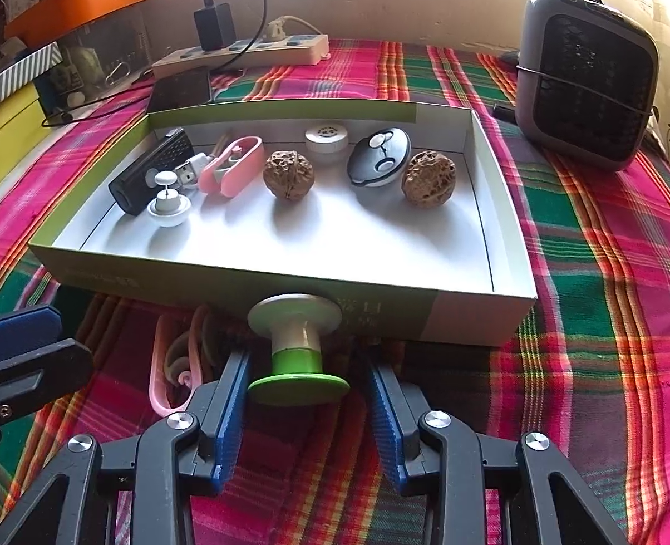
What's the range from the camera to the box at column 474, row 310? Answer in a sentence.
I'd say 112 millimetres.
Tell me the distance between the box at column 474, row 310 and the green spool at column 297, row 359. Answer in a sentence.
That's roughly 63 millimetres.
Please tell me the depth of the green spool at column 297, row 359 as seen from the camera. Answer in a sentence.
It's about 105 millimetres away.
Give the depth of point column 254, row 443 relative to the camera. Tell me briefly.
Close to 111 millimetres.
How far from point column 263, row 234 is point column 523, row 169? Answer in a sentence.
My estimate is 184 millimetres.
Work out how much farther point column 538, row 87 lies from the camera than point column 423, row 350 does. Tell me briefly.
By about 60 millimetres.
